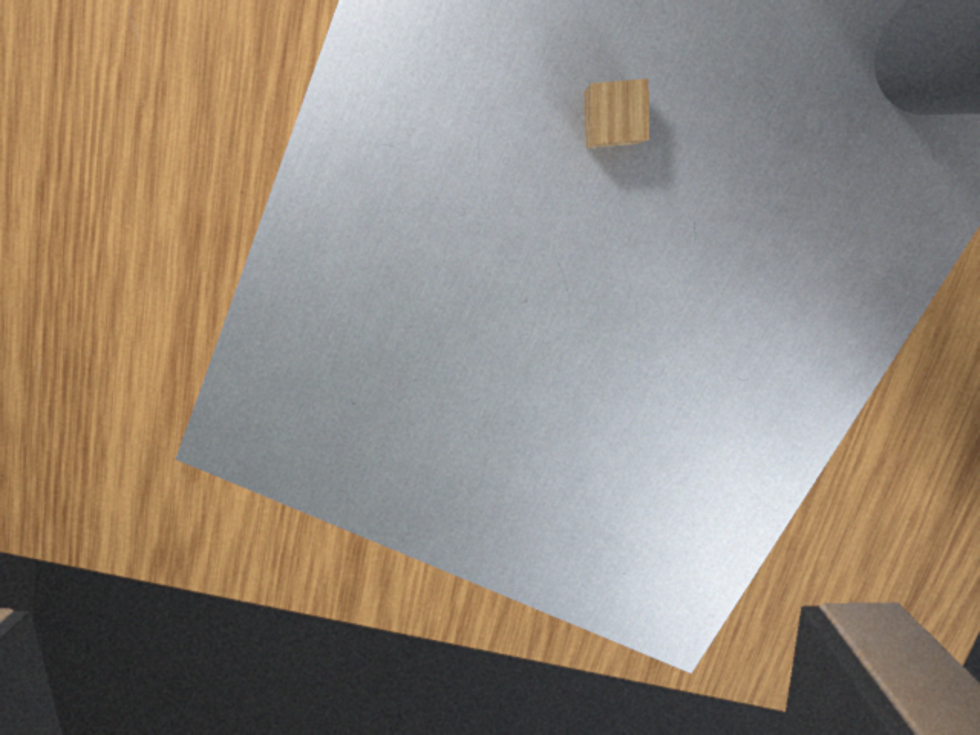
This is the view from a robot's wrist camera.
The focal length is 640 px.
Q1. Shift needed to aim at the cube, excluding any forward motion? Answer in a sentence.
A1. The move is 6.8 cm to the right and 8.7 cm up.

Q2. How far ahead of your fingertips is the cube, counting only the way the gripper faces? Answer in a sentence.
A2. That'd be 26.8 cm.

Q3. Align with the spot at pixel (9, 224): left or right? Tell me briefly.
A3. Confirmed: left.

Q4. What lateral offset do the fingertips have to make up to be aligned with the spot at pixel (277, 386)? Answer in a sentence.
A4. My estimate is 11.7 cm to the left.

Q5. Should you shift left or right to be lined up with the spot at pixel (545, 602)? Tell me briefly.
A5. Easy: right.

